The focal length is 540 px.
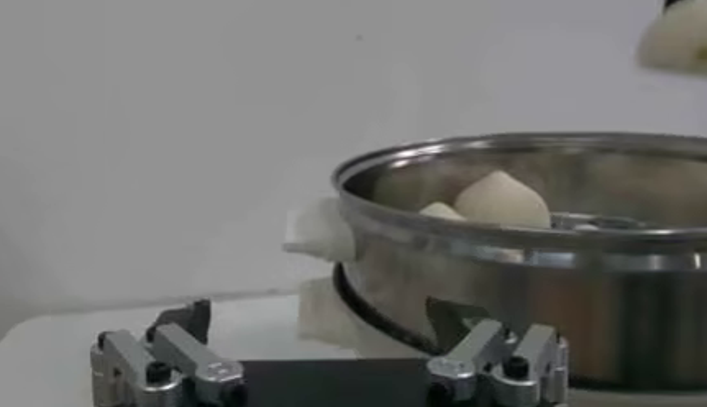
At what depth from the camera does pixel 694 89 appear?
0.723 m

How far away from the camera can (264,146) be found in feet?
2.150

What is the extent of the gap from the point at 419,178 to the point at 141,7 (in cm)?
38.5

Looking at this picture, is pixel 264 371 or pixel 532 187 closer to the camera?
pixel 264 371

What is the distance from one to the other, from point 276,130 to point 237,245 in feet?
0.513

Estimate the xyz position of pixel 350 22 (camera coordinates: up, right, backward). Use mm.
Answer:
(213, -5, -630)

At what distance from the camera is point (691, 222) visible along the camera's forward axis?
0.414 m

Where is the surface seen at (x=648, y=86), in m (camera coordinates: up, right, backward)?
(0.148, 0.366, -0.711)

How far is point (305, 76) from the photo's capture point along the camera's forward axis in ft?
2.097

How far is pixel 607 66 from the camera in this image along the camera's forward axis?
0.694m

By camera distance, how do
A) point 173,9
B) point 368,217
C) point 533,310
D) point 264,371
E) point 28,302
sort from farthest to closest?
point 28,302 > point 173,9 > point 368,217 > point 533,310 > point 264,371

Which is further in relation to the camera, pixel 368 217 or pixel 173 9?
pixel 173 9

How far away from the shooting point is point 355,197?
30.5cm

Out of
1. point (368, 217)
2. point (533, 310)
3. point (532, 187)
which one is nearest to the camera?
point (533, 310)

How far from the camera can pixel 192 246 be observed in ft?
2.218

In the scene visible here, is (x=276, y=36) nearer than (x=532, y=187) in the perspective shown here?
No

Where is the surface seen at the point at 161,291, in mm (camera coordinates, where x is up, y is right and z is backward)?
(-115, -252, -686)

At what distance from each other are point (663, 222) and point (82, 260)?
624 mm

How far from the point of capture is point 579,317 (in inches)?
9.63

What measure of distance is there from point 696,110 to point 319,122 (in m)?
0.483

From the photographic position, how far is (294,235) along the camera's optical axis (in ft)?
1.093

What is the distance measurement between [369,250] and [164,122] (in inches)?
16.52

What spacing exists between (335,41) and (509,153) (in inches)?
10.42
